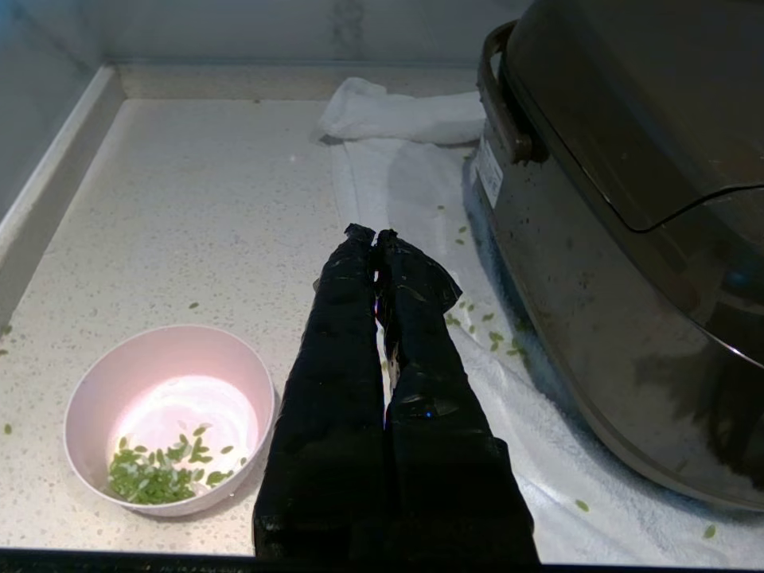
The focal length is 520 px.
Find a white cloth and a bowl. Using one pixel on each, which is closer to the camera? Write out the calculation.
White cloth: pixel (402, 177), depth ≈ 51.7 cm
Bowl: pixel (179, 383), depth ≈ 35.1 cm
Depths: 35.1 < 51.7
Closer: bowl
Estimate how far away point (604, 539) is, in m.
0.29
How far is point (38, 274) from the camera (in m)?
0.43
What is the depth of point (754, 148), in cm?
20.6
